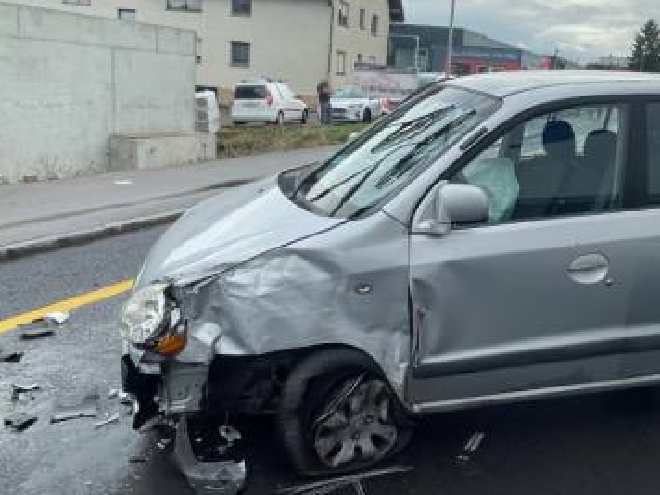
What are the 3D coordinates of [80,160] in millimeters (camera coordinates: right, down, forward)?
(-4093, -1475, 13171)

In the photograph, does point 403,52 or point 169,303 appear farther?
point 403,52

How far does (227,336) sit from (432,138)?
1.40 m

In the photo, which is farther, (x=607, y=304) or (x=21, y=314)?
(x=21, y=314)

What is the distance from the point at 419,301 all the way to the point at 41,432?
2074mm

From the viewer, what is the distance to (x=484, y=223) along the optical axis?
3402 mm

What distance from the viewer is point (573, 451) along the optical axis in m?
3.75

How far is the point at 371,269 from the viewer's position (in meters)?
3.27

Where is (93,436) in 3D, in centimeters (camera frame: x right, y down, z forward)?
(-115, 93, 398)

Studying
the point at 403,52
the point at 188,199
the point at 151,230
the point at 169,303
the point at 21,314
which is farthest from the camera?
the point at 403,52

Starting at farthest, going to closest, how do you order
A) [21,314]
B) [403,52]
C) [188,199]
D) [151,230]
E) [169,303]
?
[403,52], [188,199], [151,230], [21,314], [169,303]

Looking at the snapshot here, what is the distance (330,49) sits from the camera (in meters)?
37.3

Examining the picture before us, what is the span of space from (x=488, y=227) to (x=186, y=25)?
123 feet

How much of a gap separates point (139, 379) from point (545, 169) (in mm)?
2106

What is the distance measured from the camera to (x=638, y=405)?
168 inches

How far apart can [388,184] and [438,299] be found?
613 mm

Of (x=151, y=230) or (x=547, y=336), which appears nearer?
(x=547, y=336)

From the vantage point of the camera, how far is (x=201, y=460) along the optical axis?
3506mm

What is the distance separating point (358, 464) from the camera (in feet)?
11.7

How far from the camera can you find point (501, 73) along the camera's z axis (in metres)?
4.27

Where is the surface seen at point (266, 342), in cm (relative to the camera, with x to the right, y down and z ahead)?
(-26, 39, 325)

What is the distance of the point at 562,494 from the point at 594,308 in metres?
0.87

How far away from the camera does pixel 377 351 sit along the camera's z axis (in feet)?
10.9
